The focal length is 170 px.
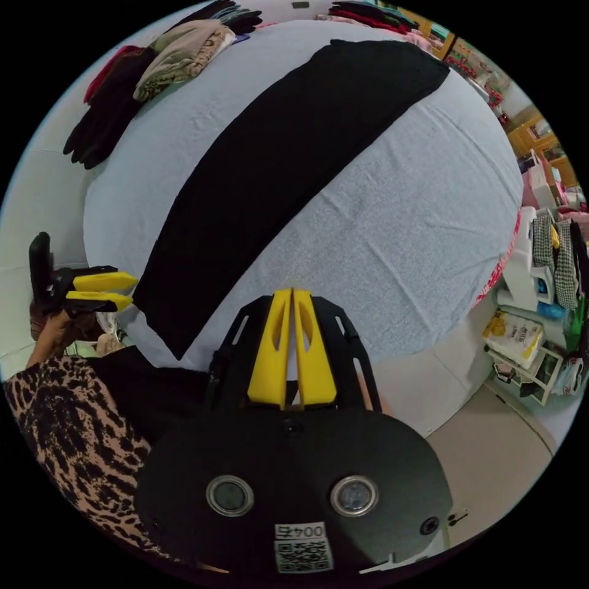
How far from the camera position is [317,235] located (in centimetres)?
20.1

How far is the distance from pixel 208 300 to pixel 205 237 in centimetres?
9.1

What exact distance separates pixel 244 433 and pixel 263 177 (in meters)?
0.247

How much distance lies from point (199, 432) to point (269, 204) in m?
0.224

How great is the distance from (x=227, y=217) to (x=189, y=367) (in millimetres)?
267

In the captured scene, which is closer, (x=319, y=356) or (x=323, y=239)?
(x=319, y=356)

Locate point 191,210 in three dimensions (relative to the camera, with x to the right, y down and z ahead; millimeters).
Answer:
(-155, -135, 206)

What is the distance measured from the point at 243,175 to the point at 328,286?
18.5cm

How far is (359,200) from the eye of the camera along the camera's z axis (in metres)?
0.186

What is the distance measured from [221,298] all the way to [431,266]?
293 millimetres

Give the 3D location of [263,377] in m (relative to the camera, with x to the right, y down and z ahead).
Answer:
(-0.014, 0.032, 0.067)

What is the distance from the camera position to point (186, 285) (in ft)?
0.767

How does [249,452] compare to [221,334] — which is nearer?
[249,452]

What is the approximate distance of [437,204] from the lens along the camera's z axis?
16.9cm

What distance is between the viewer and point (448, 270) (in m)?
0.183

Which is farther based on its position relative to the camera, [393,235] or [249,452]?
[393,235]

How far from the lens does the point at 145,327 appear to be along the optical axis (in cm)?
26.8

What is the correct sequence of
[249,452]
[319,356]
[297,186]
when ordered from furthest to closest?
[297,186]
[319,356]
[249,452]

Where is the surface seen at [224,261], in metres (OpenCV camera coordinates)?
(-0.097, -0.055, 0.217)

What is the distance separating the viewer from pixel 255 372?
6.9 centimetres

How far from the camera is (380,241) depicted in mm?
192

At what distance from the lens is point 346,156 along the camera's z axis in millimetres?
172

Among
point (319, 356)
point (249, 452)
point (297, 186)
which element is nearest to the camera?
point (249, 452)
